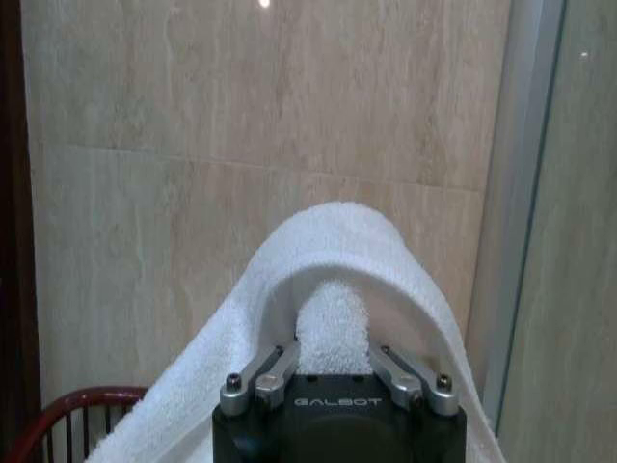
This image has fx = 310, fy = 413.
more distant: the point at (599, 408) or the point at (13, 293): point at (599, 408)
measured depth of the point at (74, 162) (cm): 32.4
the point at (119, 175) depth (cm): 33.0
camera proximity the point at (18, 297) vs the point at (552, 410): point at (18, 297)
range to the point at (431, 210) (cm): 37.6
